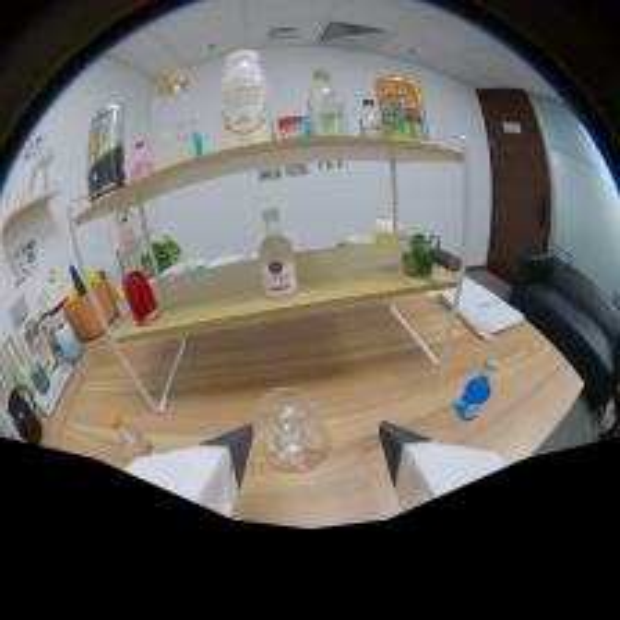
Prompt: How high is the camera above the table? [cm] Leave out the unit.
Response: 28.1

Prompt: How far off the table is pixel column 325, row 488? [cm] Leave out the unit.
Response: 0.0

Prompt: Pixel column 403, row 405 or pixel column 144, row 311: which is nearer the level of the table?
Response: pixel column 403, row 405

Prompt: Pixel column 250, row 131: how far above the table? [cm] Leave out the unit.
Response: 34.7

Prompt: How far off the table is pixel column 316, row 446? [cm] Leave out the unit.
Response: 3.5

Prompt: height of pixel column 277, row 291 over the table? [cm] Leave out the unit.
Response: 17.1

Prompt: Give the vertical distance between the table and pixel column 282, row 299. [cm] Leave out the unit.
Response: 16.1

